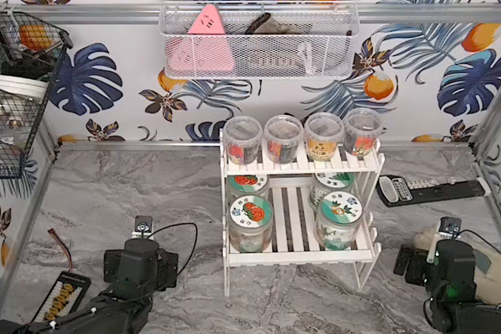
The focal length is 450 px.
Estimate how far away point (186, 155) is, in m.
1.227
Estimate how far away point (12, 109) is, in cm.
92.4
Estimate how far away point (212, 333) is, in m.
0.911
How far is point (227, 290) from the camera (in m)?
0.943
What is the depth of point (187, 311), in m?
0.938
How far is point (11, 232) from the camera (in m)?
1.087
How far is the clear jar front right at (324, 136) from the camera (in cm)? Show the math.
Edge pixels: (324, 112), (324, 161)
Actual span ≈ 9.0 cm
Span in pixels = 161 - 112 = 49 px
Distance from the camera = focal length × actual span / span in pixels = 450 × 9.0 / 49 = 82.7 cm
